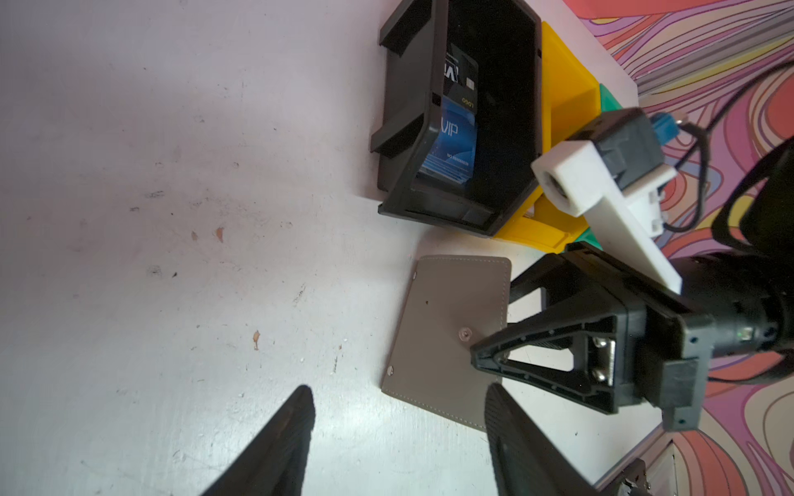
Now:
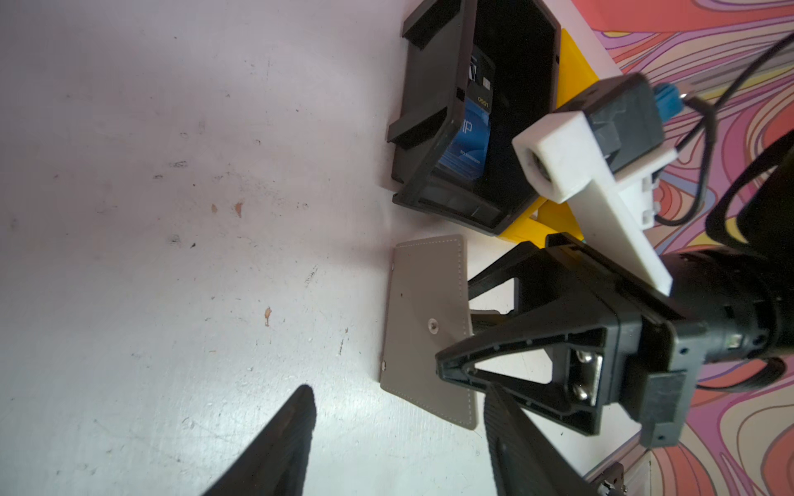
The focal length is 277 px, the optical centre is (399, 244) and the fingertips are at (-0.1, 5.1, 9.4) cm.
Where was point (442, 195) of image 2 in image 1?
[429, 201]
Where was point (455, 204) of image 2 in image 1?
[443, 209]
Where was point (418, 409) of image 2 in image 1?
[423, 418]
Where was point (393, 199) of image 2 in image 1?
[379, 209]
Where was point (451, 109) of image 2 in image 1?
[427, 116]
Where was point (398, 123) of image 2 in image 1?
[380, 132]
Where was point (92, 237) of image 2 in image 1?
[68, 276]
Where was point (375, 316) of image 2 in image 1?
[369, 330]
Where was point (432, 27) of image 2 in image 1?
[408, 33]
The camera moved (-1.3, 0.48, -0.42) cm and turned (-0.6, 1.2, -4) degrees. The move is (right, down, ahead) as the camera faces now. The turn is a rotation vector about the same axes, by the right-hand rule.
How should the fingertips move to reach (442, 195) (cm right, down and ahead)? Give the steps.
Match in image 1: (429, 201)
Lens distortion: small
With the camera's turn undone = (429, 201) rotated by (0.6, -1.2, 4) degrees = (426, 200)
Disparity in x = 426 - 442 = -16 px
Pixels from centre = 426 - 399 = 27 px
Depth = (focal length * move right - pixels from centre * move ahead) / disparity = (277 * (-1.3) - 27 * (-0.42)) / (-16) = (-360.1 - (-11.34)) / (-16) = -348.76 / (-16) = 21.8 cm
Right of the camera ≈ 3.4 cm
Down from the camera ≈ -3.6 cm
From the fingertips = (right, down, depth) - fingertips = (3.4, -3.6, 21.8) - (-0.1, 5.1, 9.4) = (3.5, -8.7, 12.4) cm
Between the fingers? no
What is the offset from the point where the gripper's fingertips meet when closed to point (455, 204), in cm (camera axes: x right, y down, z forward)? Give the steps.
Match in image 1: (443, 209)
Lens distortion: small
With the camera's turn undone = (443, 209) rotated by (0.6, -1.2, 4) degrees = (440, 209)
Disparity in x = 440 - 455 = -15 px
Pixels from centre = 440 - 399 = 41 px
Depth = (focal length * move right - pixels from centre * move ahead) / disparity = (277 * (-1.3) - 41 * (-0.42)) / (-15) = (-360.1 - (-17.22)) / (-15) = -342.88 / (-15) = 22.9 cm
Right of the camera ≈ 4.7 cm
Down from the camera ≈ -3.1 cm
From the fingertips = (right, down, depth) - fingertips = (4.7, -3.1, 22.9) - (-0.1, 5.1, 9.4) = (4.8, -8.2, 13.5) cm
Between the fingers? no
